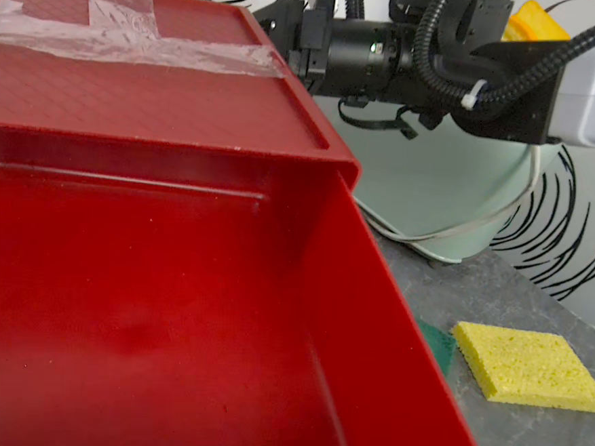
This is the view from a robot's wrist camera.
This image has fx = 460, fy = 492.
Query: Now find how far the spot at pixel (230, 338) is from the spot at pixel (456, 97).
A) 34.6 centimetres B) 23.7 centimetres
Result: B
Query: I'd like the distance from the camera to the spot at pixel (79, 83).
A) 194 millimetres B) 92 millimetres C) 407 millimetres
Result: A
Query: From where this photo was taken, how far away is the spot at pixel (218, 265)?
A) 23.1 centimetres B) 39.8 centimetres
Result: A
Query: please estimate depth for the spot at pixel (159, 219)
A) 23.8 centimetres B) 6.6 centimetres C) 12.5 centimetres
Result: A
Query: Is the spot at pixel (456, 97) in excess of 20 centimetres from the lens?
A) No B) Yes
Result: B
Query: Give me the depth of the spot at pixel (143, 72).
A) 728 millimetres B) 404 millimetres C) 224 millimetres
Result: C
